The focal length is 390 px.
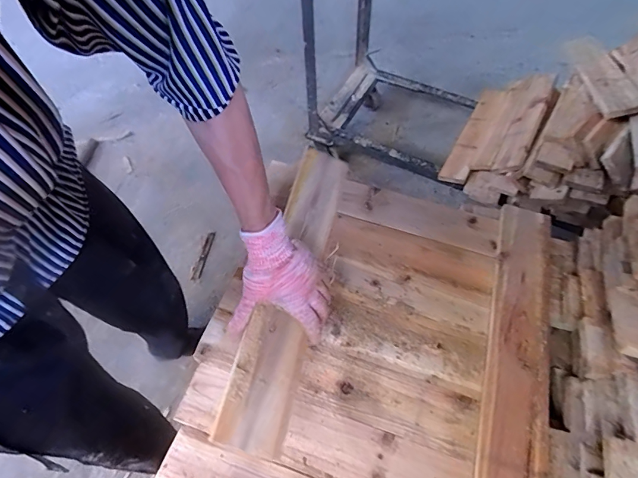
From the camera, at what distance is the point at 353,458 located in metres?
0.507

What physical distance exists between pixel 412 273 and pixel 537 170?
2.018ft

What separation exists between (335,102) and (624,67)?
0.892 meters

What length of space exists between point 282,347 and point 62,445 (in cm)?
33.3

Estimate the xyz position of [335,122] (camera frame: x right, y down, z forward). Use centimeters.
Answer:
(6.2, -42.9, 145.9)

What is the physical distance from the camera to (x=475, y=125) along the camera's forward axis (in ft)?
4.467

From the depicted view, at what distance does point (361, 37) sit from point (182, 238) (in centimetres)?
104.8

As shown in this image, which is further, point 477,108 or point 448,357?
point 477,108

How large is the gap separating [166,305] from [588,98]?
117.3 centimetres

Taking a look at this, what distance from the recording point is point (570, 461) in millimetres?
514

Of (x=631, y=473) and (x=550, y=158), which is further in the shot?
(x=550, y=158)

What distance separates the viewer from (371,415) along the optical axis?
53.6cm

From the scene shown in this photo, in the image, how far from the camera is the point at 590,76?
1.118m

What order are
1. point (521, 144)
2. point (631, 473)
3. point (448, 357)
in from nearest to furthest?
point (631, 473) → point (448, 357) → point (521, 144)

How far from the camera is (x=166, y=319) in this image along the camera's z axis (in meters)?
0.796

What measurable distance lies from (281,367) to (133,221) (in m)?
0.335

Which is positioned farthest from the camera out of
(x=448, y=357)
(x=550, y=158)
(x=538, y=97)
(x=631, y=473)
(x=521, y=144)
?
(x=538, y=97)

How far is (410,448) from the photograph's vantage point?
1.691 feet

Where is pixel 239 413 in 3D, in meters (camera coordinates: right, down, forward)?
(-0.090, 0.197, 0.440)

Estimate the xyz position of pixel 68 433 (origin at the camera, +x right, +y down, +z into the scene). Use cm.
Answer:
(-34.3, 26.6, 53.5)

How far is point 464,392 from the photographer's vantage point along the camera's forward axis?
55.7 centimetres

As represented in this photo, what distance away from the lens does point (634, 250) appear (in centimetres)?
48.6

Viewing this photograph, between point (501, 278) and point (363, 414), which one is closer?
point (363, 414)
